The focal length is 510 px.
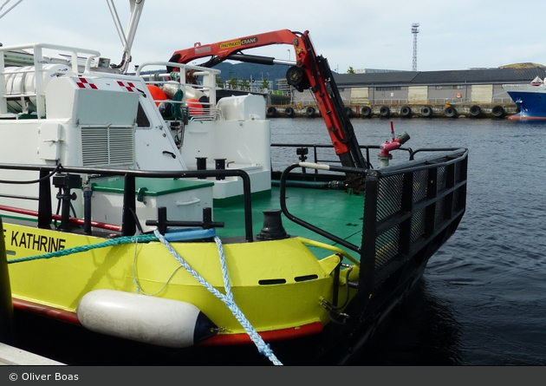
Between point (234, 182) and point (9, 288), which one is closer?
point (9, 288)

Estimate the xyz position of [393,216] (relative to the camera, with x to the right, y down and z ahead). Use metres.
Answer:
(1.00, 0.19, 4.27)

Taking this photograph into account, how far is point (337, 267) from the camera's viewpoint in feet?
13.3

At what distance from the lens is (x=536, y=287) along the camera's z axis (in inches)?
316

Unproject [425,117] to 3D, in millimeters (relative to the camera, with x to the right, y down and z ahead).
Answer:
(18987, -9412, 64062)

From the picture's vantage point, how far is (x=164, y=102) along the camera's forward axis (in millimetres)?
7867

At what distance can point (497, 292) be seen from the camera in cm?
789

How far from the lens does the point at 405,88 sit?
3000 inches

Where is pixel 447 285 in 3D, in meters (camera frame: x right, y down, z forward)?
(2.81, 1.49, 8.26)

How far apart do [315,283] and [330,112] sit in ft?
17.4

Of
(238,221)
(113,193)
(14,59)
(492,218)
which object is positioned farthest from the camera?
(492,218)

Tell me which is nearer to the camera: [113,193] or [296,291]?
[296,291]

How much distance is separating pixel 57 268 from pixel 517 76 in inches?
3074

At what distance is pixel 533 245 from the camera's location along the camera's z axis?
10281mm

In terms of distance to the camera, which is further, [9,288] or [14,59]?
[14,59]

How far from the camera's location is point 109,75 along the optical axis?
6.32 meters

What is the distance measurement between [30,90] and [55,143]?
5.17 ft

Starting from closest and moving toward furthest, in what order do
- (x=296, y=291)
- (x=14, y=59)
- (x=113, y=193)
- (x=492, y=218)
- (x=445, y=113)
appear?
(x=296, y=291), (x=113, y=193), (x=14, y=59), (x=492, y=218), (x=445, y=113)

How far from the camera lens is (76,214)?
5184 millimetres

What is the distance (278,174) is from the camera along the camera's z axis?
10.2 meters

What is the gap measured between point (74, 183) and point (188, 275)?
128 centimetres

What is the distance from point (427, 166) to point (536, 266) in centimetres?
554

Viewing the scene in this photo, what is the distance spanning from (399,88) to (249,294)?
3032 inches
